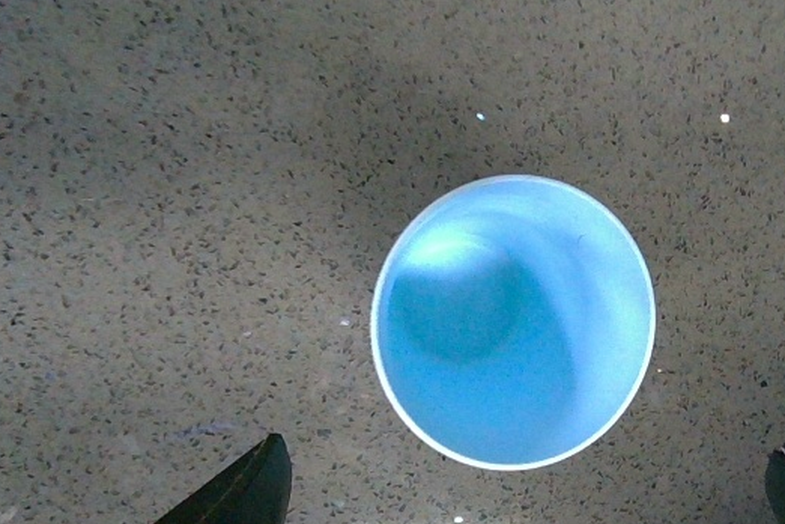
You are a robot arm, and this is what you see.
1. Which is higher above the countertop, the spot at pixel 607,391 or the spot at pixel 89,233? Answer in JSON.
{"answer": "spot at pixel 607,391"}
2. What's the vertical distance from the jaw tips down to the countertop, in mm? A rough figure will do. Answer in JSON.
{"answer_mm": 136}
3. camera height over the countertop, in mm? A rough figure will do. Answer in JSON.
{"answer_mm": 232}
